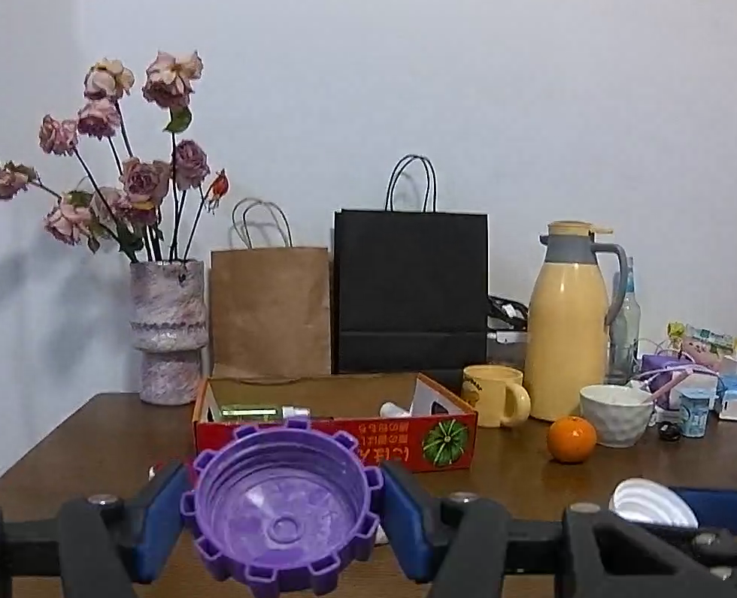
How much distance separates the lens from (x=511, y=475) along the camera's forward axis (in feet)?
2.061

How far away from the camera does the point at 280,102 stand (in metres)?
0.975

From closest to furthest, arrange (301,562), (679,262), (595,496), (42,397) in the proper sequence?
1. (301,562)
2. (595,496)
3. (42,397)
4. (679,262)

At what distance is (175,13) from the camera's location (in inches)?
36.67

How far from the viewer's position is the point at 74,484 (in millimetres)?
532

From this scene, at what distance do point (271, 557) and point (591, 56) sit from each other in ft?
3.987

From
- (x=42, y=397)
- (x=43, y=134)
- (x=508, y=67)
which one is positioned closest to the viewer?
(x=43, y=134)

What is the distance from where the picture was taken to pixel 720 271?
115.0 cm

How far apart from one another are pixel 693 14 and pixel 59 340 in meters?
1.632

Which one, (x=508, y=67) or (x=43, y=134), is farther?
(x=508, y=67)

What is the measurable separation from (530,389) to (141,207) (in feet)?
2.168

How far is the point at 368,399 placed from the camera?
33.32 inches

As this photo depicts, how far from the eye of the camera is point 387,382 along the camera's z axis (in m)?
0.851

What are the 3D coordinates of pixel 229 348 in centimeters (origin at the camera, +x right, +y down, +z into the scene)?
(-23.7, 8.5, 94.0)

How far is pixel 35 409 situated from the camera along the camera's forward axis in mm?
948

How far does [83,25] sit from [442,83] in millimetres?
709

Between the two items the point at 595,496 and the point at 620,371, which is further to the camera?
the point at 620,371

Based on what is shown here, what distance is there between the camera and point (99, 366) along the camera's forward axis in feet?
3.161

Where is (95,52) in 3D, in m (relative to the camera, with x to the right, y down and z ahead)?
(-0.506, -0.489, 0.914)

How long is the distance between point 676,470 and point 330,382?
1.687 feet

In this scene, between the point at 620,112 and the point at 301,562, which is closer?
the point at 301,562

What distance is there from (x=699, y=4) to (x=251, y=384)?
139.4 centimetres

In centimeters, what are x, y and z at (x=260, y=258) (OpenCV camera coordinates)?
(-18.2, -6.9, 94.1)
